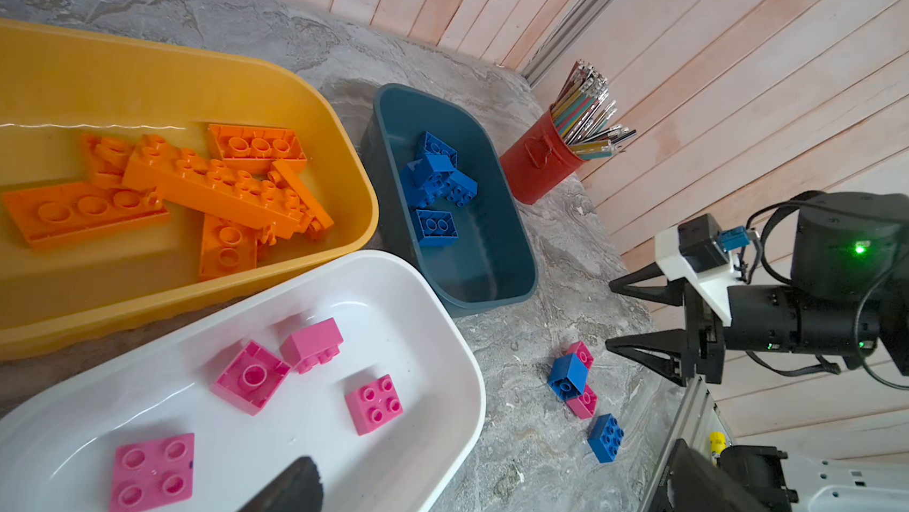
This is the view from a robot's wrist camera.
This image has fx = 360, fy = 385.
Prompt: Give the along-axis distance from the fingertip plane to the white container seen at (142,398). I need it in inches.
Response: About 3.7 inches

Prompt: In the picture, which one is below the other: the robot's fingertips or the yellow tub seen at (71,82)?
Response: The robot's fingertips

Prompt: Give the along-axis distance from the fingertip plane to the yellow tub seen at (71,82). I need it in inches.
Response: About 7.4 inches

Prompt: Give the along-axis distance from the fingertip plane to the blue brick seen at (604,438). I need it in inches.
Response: About 9.7 inches

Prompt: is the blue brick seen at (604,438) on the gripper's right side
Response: Yes

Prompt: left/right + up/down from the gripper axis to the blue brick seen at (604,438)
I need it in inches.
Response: Right by 5.5 inches and down by 11.5 inches

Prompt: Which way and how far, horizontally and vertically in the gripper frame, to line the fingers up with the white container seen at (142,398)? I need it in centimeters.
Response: Left by 20.2 centimeters and down by 7.0 centimeters

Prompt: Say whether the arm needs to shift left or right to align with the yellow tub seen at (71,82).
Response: Left

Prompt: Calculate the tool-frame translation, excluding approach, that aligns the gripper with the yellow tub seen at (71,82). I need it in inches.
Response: Left by 10.2 inches and up by 3.2 inches

